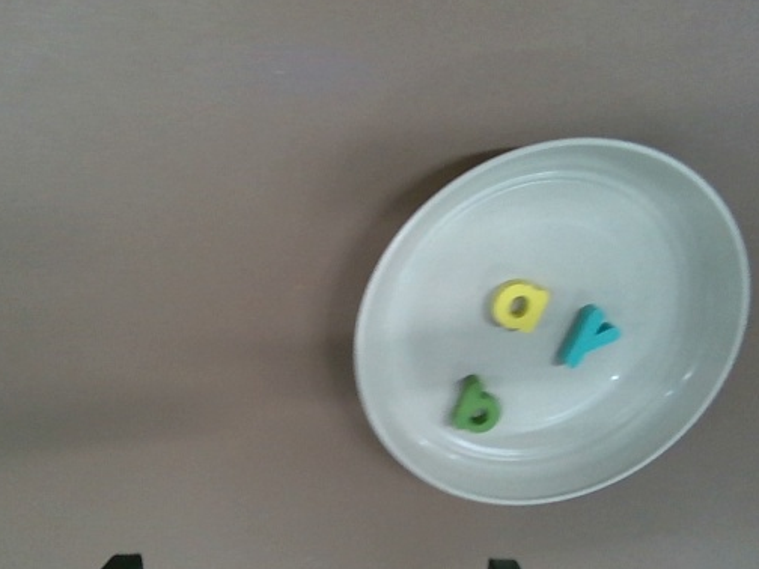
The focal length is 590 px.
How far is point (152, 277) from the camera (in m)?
0.290
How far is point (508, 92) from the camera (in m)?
0.263
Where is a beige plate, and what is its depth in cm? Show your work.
Location: (655, 222)
Edges: (405, 468), (697, 175)
Apparent size = √((697 − 405)² + (468 − 175)²) = 414 px
True size ≈ 19.8 cm
Depth = focal length × true size / apparent size = 590 × 19.8 / 414 = 28.2 cm
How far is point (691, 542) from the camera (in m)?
0.394
